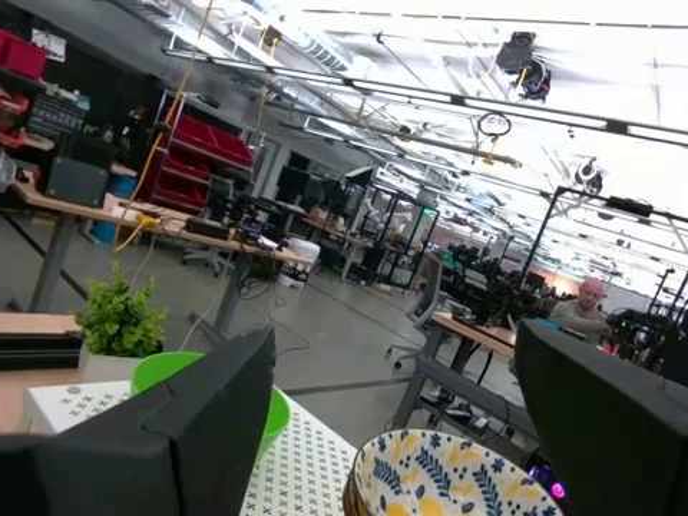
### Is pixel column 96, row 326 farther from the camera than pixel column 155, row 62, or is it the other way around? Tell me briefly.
It's pixel column 155, row 62.

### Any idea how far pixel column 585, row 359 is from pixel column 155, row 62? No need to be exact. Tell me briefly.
It comes to 6.0 m.

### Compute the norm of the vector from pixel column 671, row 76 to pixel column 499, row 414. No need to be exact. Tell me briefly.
Approximately 2.5 m.

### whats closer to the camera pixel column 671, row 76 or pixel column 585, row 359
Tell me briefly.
Pixel column 585, row 359 is the nearer one.

